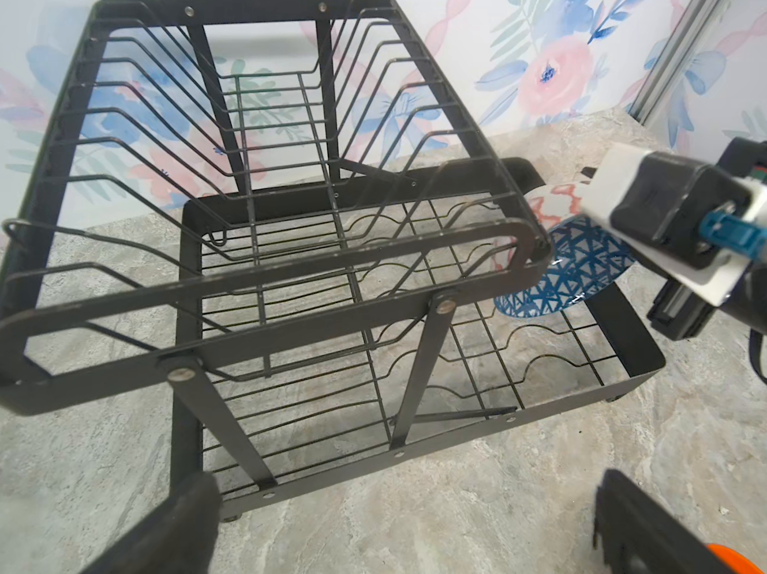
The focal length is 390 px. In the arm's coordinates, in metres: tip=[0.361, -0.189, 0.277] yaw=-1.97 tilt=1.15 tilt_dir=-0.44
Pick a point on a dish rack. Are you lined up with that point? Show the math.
Dish rack: at (307, 333)
Spot straight below the gripper: (375, 569)
Offset right in the picture ~ -0.035 m
Offset up in the picture ~ 0.057 m
Picture right, in the arm's axes = (cos(yaw), sin(yaw)) = (cos(-1.97), sin(-1.97)) = (-0.389, -0.921)
Picture up, in the arm's axes = (-sin(yaw), cos(yaw)) = (0.921, -0.389)
Move = offset right * picture right + offset up * picture up = -0.035 * (-0.389, -0.921) + 0.057 * (0.921, -0.389) = (0.066, 0.010) m
New position = tip + move = (0.361, -0.189) + (0.066, 0.010) = (0.427, -0.179) m
Distance to move = sqrt(0.066**2 + 0.010**2) = 0.067 m
Lined up (within 0.02 m)? 0.067 >= 0.02, so no
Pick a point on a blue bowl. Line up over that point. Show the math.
Blue bowl: at (571, 271)
Spot straight below the gripper: (375, 569)
Offset right in the picture ~ 0.120 m
Offset up in the picture ~ 0.142 m
Picture right, in the arm's axes = (cos(yaw), sin(yaw)) = (cos(-1.97), sin(-1.97)) = (-0.389, -0.921)
Picture up, in the arm's axes = (-sin(yaw), cos(yaw)) = (0.921, -0.389)
Move = offset right * picture right + offset up * picture up = 0.120 * (-0.389, -0.921) + 0.142 * (0.921, -0.389) = (0.084, -0.166) m
New position = tip + move = (0.361, -0.189) + (0.084, -0.166) = (0.445, -0.355) m
Distance to move = sqrt(0.084**2 + (-0.166)**2) = 0.186 m
Lined up before the move (within 0.02 m)? 0.186 >= 0.02, so no
